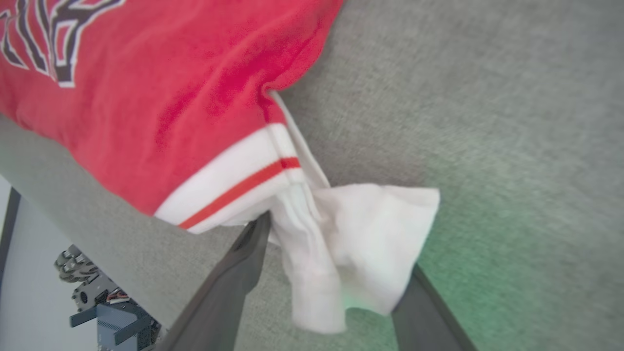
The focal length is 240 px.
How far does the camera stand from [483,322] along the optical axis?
8.8 cm

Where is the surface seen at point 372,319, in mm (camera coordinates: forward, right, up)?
(100, 26, -60)

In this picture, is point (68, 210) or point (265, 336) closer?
point (265, 336)

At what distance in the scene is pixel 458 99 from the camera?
0.268 ft

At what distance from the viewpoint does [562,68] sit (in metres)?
0.073

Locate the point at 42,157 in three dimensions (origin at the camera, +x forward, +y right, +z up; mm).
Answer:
(165, -192, 13)

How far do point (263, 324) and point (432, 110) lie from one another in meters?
0.121

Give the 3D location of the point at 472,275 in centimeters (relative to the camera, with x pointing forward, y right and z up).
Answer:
(8.7, 5.9, -3.7)

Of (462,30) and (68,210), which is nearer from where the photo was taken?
(462,30)

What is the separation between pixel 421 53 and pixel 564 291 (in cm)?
9.6

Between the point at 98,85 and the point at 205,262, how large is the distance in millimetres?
91

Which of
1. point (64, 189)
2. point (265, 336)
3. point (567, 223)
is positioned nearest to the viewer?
point (567, 223)

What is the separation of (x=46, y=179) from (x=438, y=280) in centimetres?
25.4

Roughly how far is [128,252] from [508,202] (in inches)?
7.60

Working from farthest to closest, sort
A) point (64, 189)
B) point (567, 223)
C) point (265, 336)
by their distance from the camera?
point (64, 189) > point (265, 336) > point (567, 223)

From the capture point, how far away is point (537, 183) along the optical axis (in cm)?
7.8

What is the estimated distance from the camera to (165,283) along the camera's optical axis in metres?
0.137

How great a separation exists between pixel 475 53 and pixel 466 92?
1.3 centimetres

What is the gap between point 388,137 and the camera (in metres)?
0.089

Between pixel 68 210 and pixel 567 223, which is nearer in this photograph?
pixel 567 223

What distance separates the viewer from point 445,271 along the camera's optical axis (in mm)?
89

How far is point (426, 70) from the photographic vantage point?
0.083 meters

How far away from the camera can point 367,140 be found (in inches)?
3.60
